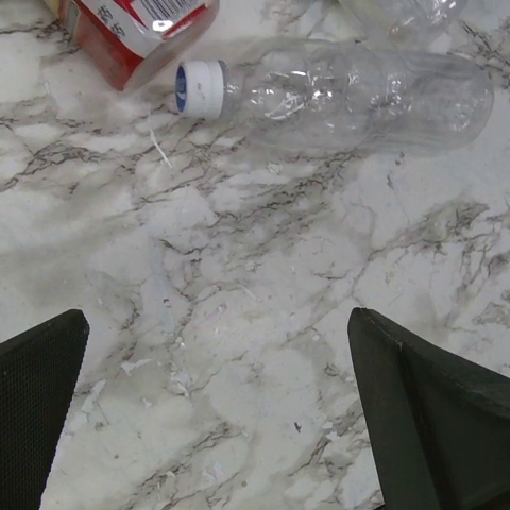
Q1. Using column numbers that increase to the right, is the column of the white cap located at <202, 77> the smaller number compared with the bottle located at <323, 98>?
[A] no
[B] yes
A1. B

Q2. Mirror the photo across its vertical centre line. From the white cap located at <202, 77>, which way is the bottle located at <323, 98> now, right or left?
[A] left
[B] right
A2. A

